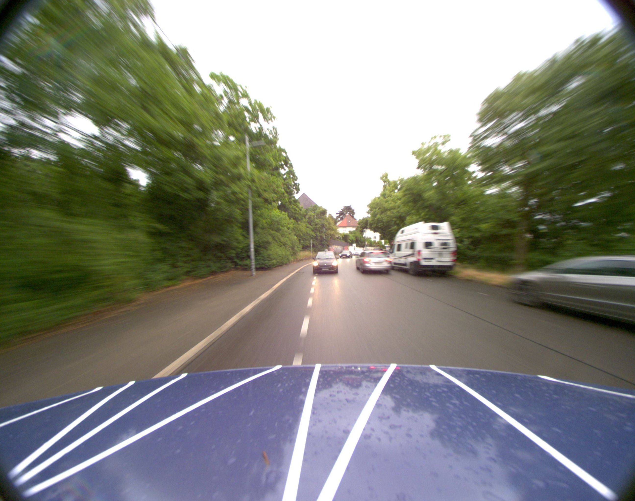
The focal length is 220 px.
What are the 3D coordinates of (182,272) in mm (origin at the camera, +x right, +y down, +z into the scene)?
(-6199, 877, 10140)

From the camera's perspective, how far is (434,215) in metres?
15.7

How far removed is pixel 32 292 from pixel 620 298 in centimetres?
1123

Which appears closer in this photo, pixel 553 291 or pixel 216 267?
pixel 553 291

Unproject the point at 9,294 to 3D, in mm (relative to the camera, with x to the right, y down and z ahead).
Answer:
(-5820, 788, 4203)

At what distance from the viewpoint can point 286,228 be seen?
28.2m

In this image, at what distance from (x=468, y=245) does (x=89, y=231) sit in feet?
91.8

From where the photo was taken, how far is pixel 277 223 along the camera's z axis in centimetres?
2821

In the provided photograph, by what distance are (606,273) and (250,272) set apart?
1581cm

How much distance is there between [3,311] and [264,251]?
13.1m

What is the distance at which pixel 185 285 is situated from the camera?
10.7 m

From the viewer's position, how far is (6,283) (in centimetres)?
401

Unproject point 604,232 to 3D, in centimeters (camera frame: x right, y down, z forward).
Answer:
(1450, -106, 1131)

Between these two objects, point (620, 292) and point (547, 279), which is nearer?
point (620, 292)

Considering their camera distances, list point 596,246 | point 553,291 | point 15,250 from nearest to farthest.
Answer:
point 15,250
point 553,291
point 596,246

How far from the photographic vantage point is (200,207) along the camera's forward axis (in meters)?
10.8

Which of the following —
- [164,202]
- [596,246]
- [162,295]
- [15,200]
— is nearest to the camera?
[15,200]

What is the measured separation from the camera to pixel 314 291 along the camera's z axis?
29.9 feet

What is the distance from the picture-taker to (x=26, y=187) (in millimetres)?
5689

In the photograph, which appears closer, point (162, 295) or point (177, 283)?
point (162, 295)

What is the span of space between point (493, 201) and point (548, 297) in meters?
9.42

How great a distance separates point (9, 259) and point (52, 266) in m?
0.71

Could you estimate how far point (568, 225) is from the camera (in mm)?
12465
